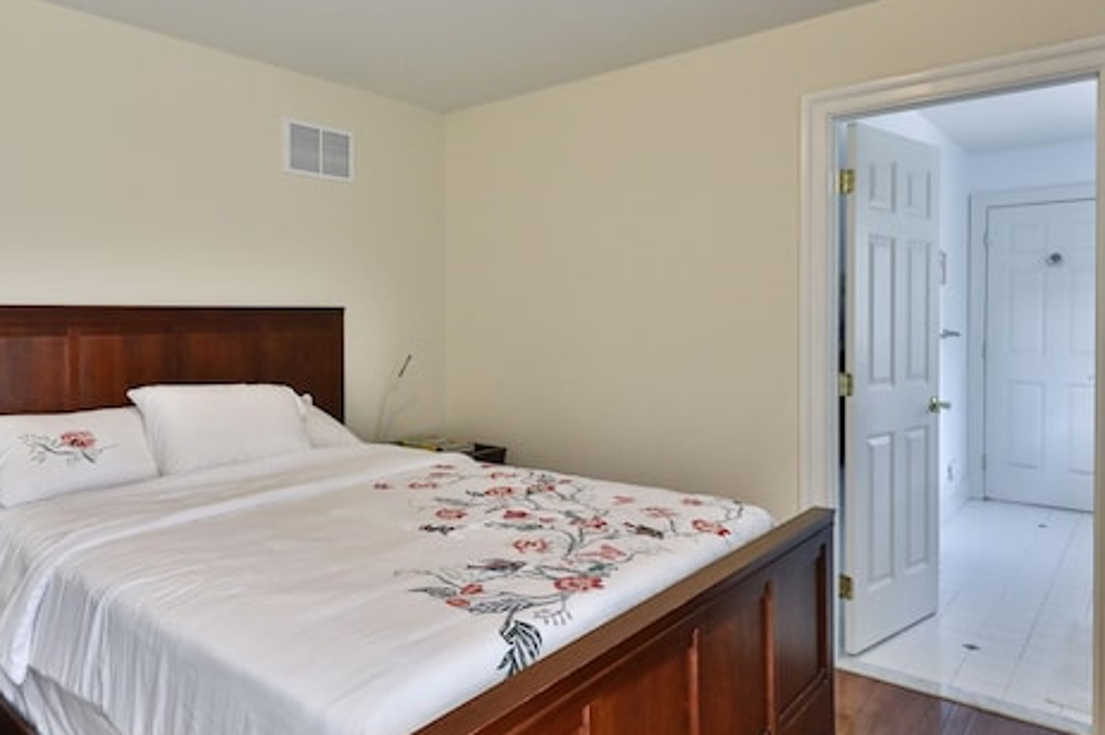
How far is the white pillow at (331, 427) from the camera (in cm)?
329.7
